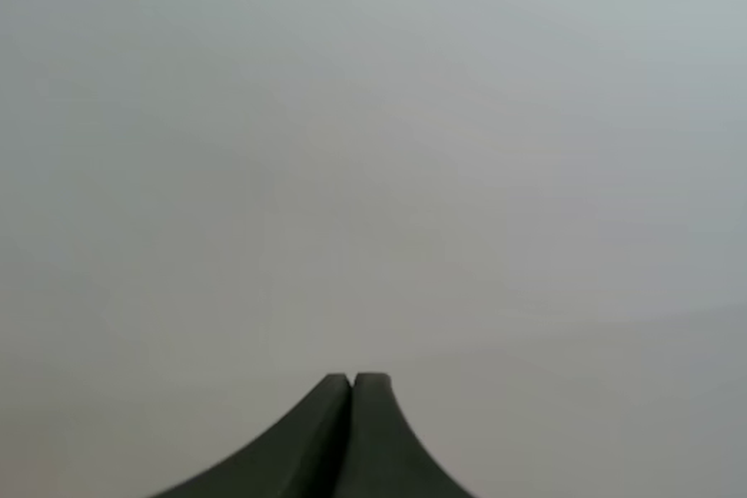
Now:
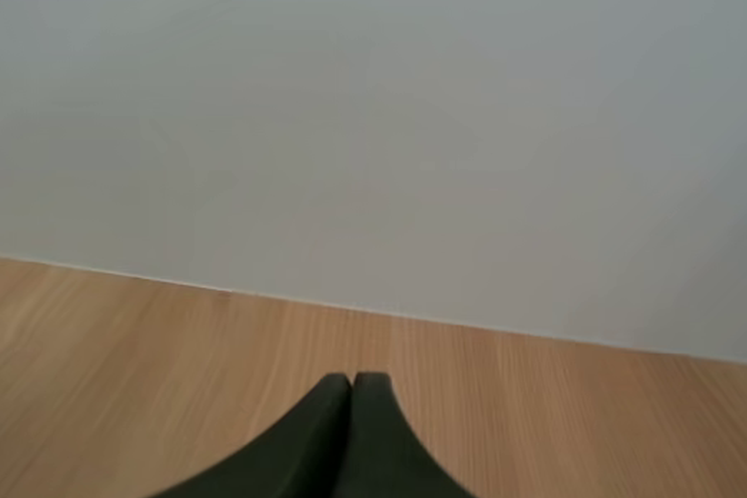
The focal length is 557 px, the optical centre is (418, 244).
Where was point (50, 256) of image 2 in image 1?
out of view
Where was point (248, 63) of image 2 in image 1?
[165, 460]
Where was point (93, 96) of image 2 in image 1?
[21, 442]
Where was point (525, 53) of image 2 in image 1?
out of view
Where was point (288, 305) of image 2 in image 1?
out of view
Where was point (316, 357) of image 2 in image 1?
out of view
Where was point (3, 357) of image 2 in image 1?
out of view
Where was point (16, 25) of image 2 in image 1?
out of view
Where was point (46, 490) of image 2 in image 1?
out of view
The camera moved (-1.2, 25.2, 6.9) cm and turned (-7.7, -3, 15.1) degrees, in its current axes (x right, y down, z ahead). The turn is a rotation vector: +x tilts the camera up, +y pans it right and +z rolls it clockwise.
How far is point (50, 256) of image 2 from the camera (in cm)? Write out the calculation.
In image 1: out of view, so can't triangulate
Estimated depth ≈ 42.3 cm
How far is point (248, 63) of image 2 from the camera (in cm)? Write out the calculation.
In image 1: (165, 460)
Lens distortion: small
Corrected for the turn = (165, 460) rotated by (7.7, 3, -15.1) degrees = (261, 425)
Parallax in y = 425 - 63 = 362 px
Pixels from centre = 425 - 244 = 181 px
Depth = (focal length · move down - pixels from centre · move ahead) / parallax = (557 · 25.2 - 181 · 6.9) / 362 = (14036.4 - 1248.9) / 362 = 12787.5 / 362 = 35.3 cm
